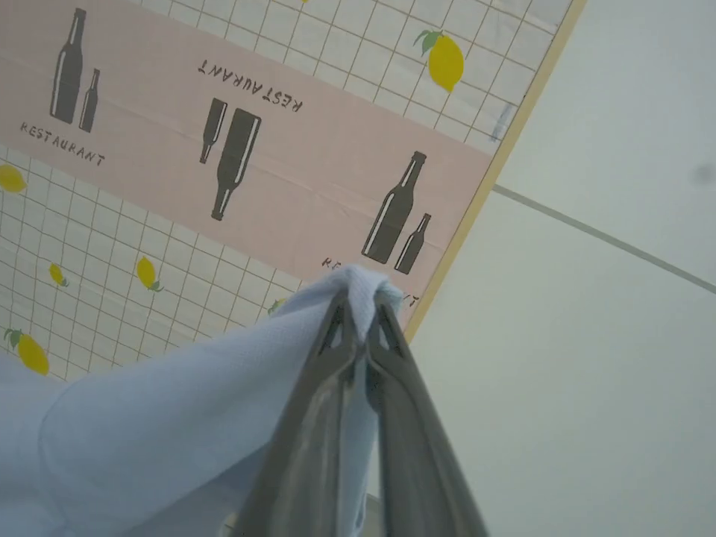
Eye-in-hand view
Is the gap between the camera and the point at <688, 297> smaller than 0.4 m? No
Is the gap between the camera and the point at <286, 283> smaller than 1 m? Yes
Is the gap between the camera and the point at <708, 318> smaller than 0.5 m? No
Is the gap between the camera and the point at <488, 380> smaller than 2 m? Yes
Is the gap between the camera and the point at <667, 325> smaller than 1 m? Yes
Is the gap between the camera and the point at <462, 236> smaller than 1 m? Yes
